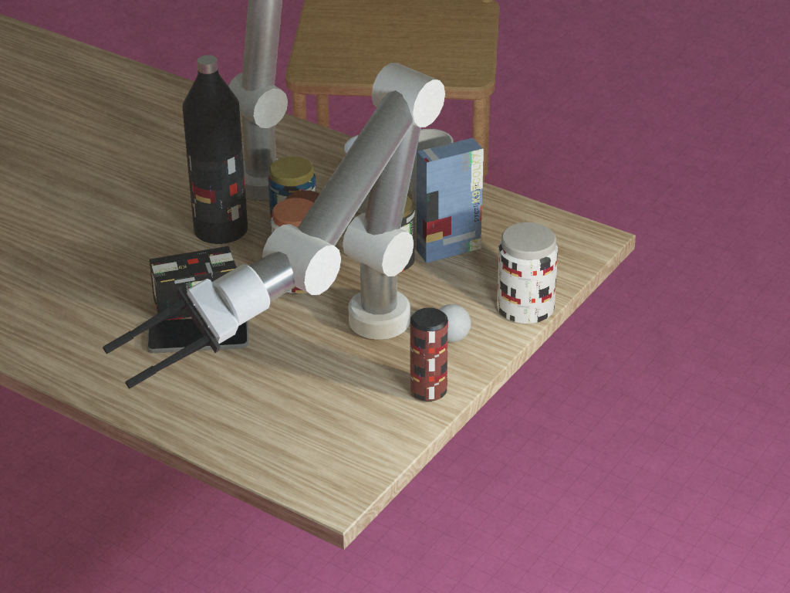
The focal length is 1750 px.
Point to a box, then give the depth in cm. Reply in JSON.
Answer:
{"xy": [449, 199], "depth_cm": 271.4}

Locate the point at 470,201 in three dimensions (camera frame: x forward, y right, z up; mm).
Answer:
(2733, 118, 149)

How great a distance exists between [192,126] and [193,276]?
24.5 centimetres

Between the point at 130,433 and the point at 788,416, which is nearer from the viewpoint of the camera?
the point at 130,433

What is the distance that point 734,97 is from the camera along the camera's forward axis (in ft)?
14.688

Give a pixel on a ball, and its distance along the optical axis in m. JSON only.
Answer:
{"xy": [457, 322], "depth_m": 2.568}

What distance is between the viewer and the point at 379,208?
2510mm

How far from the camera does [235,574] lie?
313.8 centimetres

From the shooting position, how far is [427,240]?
2.742 m

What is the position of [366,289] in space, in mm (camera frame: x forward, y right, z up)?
(2581, -42, 11)

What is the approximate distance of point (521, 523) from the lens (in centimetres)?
323.7

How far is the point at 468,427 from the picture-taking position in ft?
11.338

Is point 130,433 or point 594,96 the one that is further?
point 594,96

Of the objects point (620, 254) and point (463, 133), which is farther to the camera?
point (463, 133)

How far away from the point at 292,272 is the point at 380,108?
301mm

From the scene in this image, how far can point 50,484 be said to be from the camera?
3.332 meters

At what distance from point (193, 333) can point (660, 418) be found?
3.960ft

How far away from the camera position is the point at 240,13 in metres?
4.867

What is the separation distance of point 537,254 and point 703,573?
0.869 metres
